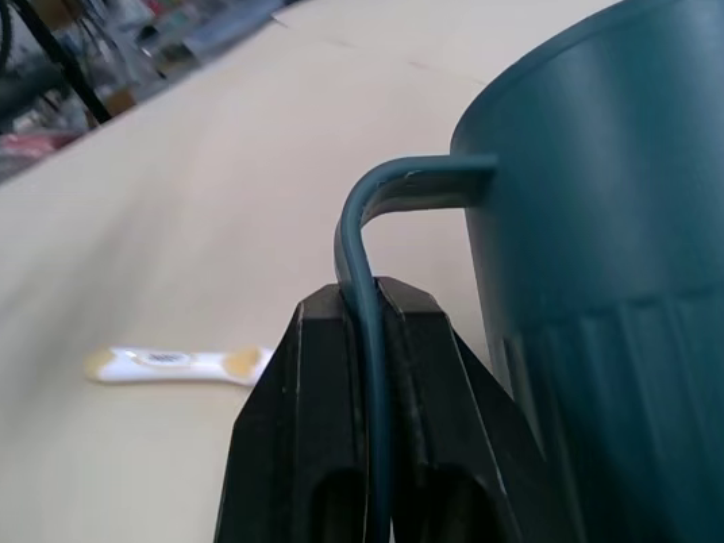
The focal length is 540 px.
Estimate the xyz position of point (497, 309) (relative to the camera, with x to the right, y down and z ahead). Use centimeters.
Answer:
(2.4, 0.7, 9.6)

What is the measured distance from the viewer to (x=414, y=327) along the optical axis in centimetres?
7.5

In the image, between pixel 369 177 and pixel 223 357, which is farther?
pixel 223 357

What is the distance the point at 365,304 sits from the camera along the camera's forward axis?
7.6 cm

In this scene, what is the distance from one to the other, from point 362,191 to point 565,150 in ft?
0.11

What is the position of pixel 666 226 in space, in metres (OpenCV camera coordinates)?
(0.043, -0.006, 0.076)

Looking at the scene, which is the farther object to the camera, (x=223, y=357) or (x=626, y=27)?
(x=223, y=357)

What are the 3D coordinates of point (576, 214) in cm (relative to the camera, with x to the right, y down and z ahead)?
(3.2, -0.9, 8.2)

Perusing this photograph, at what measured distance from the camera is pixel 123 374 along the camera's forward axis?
0.790ft

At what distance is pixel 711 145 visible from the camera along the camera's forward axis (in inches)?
3.00

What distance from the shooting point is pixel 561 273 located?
8.1 centimetres

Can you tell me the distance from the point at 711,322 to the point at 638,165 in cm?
2.5

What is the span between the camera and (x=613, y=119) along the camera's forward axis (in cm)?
8.4

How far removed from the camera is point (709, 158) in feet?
0.25

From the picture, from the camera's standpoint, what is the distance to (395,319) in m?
0.08

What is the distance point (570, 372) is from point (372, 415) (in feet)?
0.10

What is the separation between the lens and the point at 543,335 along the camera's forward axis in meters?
0.08

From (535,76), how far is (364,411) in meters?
0.06

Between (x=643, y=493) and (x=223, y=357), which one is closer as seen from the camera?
(x=643, y=493)

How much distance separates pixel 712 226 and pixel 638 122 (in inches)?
0.78

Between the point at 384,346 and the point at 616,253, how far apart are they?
1.45 inches
